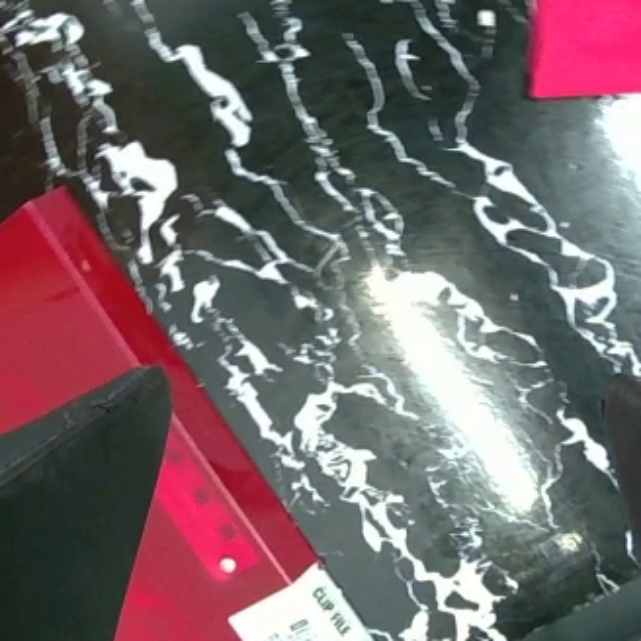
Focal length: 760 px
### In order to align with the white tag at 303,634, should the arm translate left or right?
Measured against the claw, the white tag at 303,634 lies left.

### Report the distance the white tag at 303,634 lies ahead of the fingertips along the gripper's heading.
The forward offset of the white tag at 303,634 from the gripper's fingertips along the gripper's pointing direction is 31 mm.

